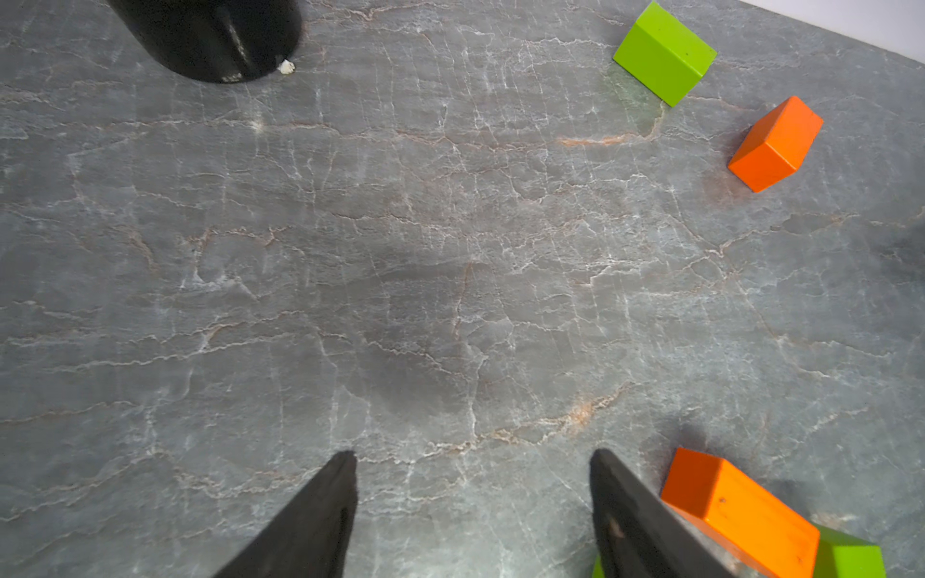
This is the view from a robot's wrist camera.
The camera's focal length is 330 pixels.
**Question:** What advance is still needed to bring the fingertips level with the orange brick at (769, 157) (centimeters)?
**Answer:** 17.8 centimetres

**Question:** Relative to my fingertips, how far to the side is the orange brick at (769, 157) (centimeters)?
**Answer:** 21.2 centimetres to the right

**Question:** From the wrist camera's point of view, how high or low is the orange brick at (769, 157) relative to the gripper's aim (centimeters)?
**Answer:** 6.0 centimetres up

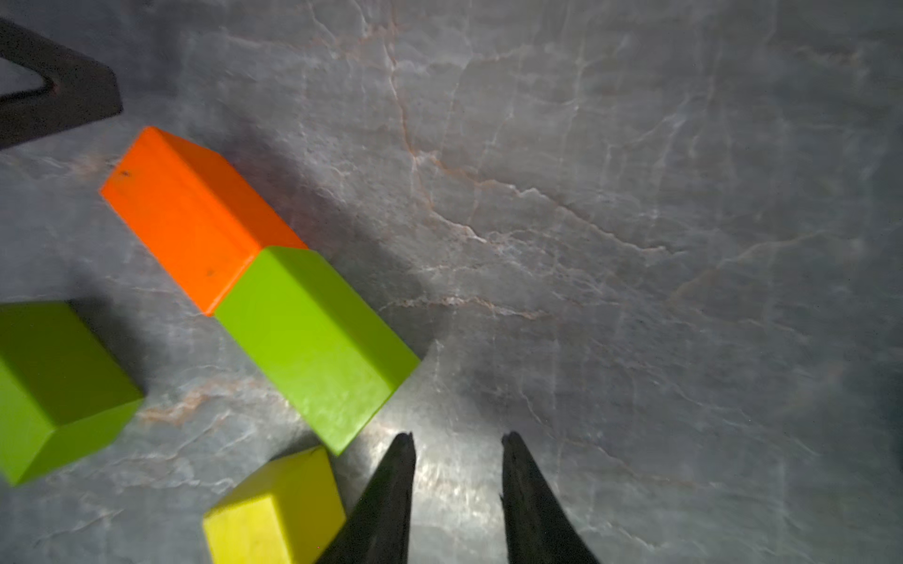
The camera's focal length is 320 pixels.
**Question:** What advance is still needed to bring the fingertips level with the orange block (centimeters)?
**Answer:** 3.9 centimetres

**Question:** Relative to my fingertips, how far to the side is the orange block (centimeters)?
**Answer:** 8.8 centimetres to the left

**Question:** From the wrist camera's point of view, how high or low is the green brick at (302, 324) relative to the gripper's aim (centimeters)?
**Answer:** 3.1 centimetres up

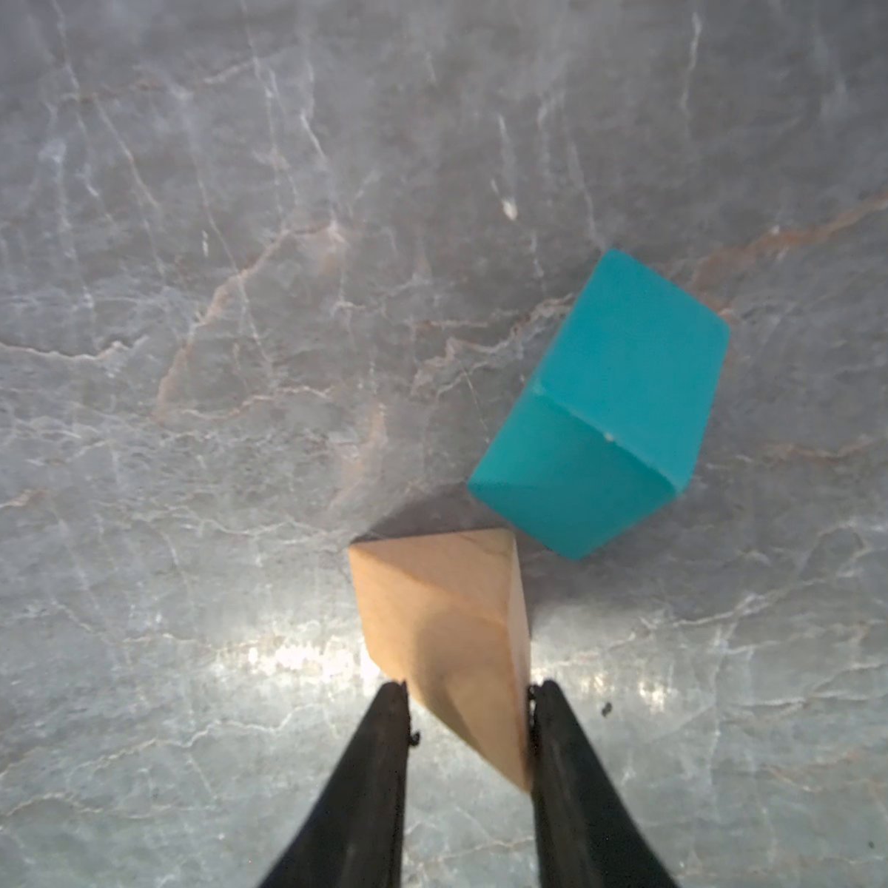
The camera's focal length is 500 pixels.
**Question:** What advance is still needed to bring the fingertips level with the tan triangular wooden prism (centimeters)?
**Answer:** 1.6 centimetres

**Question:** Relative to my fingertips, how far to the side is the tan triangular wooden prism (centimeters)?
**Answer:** 0.6 centimetres to the left

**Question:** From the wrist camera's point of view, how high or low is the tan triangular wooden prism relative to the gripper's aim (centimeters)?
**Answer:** 1.6 centimetres up

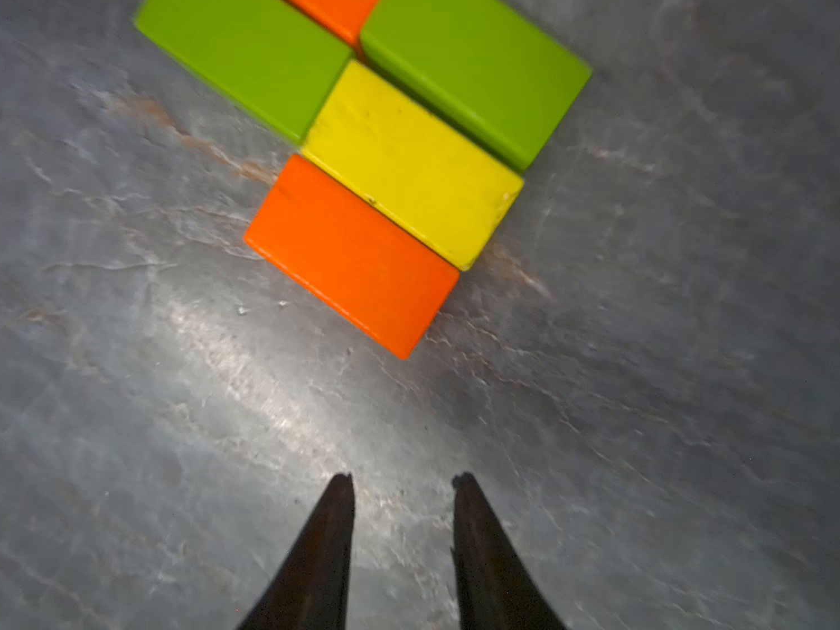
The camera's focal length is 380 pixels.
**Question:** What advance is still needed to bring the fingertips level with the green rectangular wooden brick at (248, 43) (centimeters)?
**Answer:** 6.4 centimetres

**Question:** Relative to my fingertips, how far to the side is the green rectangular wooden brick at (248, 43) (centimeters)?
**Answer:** 4.4 centimetres to the left

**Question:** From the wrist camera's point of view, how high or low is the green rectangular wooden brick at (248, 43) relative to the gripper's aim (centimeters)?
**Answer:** 9.8 centimetres up

